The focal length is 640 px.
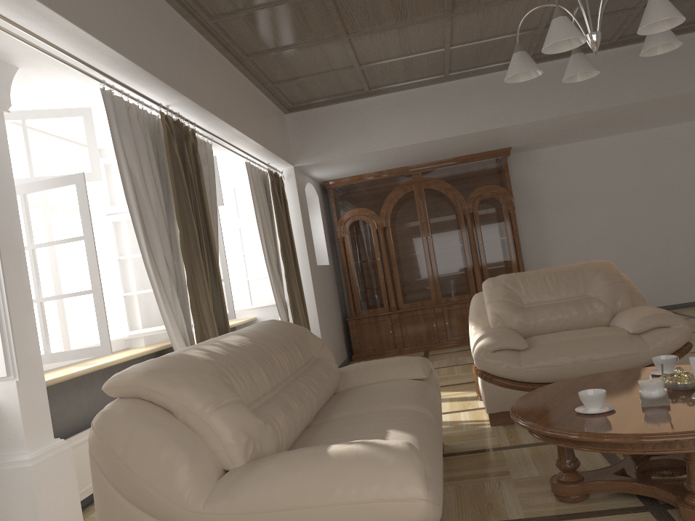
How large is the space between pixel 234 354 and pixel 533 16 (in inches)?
160

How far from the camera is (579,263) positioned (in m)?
4.70

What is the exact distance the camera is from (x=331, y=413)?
2.95 meters

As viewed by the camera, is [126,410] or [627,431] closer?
[126,410]

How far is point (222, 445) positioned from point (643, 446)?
1.41m

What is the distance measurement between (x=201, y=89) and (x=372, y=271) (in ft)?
14.0

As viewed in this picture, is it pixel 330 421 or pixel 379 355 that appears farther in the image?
pixel 379 355

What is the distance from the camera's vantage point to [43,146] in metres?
4.14

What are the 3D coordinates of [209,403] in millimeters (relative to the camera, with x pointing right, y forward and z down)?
(-435, 2024, 450)

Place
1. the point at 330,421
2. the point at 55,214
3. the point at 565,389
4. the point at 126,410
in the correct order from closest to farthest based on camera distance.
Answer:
1. the point at 126,410
2. the point at 330,421
3. the point at 565,389
4. the point at 55,214

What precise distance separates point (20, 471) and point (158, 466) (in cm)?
121

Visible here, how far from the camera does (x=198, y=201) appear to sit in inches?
163

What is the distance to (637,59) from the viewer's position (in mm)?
6283

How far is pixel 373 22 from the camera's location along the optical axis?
479 cm

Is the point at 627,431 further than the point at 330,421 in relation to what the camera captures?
No

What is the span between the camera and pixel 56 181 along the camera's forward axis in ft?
10.6

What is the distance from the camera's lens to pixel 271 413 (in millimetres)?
2333

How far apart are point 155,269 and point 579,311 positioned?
2798 mm

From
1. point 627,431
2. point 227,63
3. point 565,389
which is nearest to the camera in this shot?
point 627,431

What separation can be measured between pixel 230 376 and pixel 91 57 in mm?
1792

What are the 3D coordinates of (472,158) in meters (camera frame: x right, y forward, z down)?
(1.52, 7.88, -1.24)

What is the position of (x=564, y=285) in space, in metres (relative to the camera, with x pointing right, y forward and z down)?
(1.53, 4.54, 0.18)

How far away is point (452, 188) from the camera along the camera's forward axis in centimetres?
795
